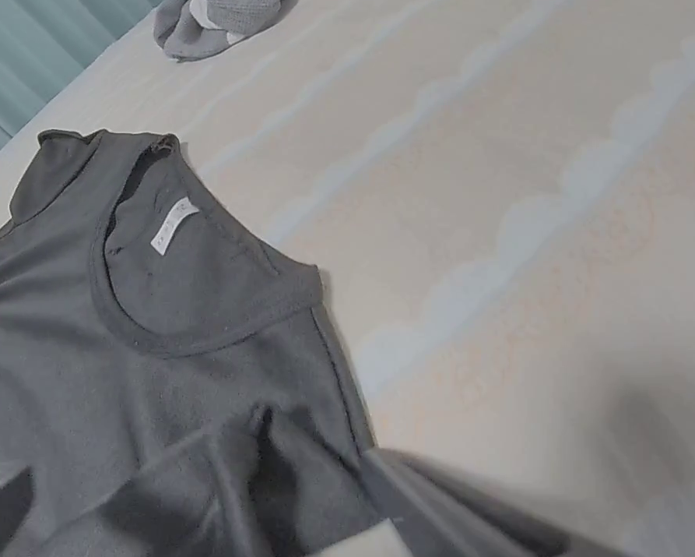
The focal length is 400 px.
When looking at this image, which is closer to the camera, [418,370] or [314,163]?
[418,370]

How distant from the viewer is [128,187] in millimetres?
229

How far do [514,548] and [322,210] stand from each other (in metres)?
0.127

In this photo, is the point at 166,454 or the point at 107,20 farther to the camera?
the point at 107,20

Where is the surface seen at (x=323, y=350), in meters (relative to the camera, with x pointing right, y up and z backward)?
(-0.007, -0.021, -0.122)

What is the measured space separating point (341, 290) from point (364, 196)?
0.041m

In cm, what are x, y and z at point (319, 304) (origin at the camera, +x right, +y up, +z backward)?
(-0.9, -0.8, -13.3)

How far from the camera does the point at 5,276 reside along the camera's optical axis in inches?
9.79

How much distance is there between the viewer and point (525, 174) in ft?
0.437

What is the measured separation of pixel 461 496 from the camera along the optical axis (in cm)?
8.6

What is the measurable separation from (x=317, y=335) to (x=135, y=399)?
0.075m

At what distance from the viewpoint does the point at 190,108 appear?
28.3 centimetres

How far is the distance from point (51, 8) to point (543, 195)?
164.3 cm

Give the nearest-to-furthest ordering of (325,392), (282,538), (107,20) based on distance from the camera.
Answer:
(282,538) < (325,392) < (107,20)

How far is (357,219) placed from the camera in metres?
0.151

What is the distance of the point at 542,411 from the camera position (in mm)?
95

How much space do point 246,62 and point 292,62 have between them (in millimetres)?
60

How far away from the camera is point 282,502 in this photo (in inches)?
3.90

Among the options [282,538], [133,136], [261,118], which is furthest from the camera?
[133,136]

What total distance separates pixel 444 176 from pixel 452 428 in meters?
0.085

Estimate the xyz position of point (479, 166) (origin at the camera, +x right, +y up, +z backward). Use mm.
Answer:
(47, 37, -142)

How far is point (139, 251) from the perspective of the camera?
0.189 m

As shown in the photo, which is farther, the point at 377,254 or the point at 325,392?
the point at 377,254
